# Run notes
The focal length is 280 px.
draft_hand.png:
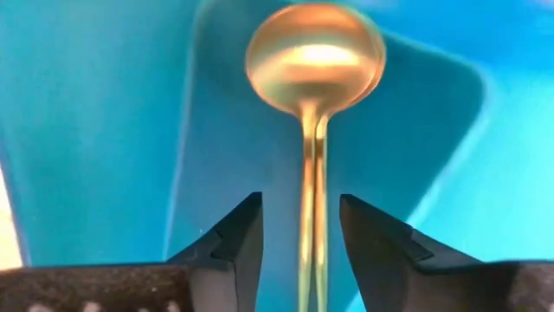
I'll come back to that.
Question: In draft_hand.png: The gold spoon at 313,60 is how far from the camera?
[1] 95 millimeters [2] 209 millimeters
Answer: 1

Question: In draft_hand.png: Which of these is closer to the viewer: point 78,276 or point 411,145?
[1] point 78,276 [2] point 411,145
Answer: 1

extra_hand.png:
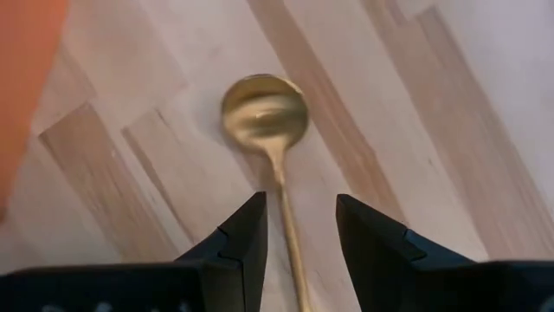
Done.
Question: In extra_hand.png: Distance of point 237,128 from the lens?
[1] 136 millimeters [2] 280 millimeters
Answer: 1

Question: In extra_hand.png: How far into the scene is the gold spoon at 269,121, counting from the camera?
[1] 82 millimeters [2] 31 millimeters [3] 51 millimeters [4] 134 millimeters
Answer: 4

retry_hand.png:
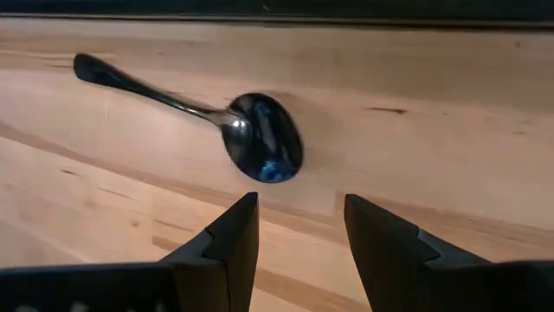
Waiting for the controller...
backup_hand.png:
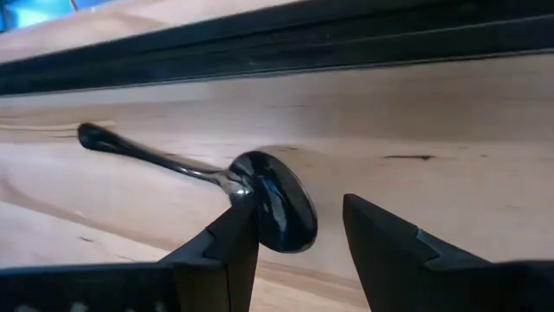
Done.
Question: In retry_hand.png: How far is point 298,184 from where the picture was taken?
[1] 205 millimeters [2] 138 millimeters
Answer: 2

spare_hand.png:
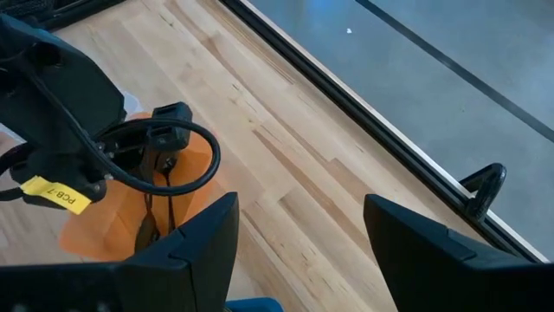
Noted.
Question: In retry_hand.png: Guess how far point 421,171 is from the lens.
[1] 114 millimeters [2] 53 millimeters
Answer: 1

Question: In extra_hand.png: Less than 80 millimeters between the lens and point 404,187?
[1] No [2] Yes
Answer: 1

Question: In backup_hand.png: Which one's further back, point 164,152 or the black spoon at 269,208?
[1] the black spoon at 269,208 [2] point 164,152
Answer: 2

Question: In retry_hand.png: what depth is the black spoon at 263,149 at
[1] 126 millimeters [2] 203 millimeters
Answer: 1

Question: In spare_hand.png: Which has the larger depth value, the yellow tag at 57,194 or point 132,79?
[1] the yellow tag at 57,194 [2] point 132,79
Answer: 2

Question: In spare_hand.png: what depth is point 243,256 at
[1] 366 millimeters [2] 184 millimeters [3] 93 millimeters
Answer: 1

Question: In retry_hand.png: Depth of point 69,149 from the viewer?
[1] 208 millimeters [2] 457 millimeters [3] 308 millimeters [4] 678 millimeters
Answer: 1

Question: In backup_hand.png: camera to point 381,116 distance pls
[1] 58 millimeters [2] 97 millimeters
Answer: 2

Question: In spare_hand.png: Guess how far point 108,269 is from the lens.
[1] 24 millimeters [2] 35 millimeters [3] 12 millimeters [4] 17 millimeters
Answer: 2

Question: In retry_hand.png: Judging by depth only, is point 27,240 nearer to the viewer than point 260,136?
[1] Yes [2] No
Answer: 2

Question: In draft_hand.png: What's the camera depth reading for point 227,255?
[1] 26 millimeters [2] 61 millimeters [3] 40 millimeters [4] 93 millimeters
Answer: 2

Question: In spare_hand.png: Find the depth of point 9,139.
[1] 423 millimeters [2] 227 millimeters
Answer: 1

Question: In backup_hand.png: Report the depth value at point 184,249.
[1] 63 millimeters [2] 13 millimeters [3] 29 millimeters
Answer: 1

